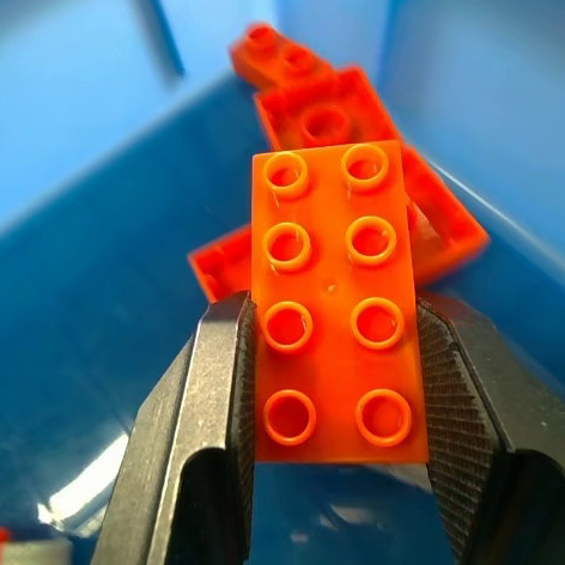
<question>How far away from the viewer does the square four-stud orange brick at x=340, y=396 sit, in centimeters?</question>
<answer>approx. 8.0 cm</answer>
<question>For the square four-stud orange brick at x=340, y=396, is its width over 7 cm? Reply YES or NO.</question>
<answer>NO</answer>
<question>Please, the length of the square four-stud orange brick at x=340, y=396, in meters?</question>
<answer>approx. 0.060 m</answer>
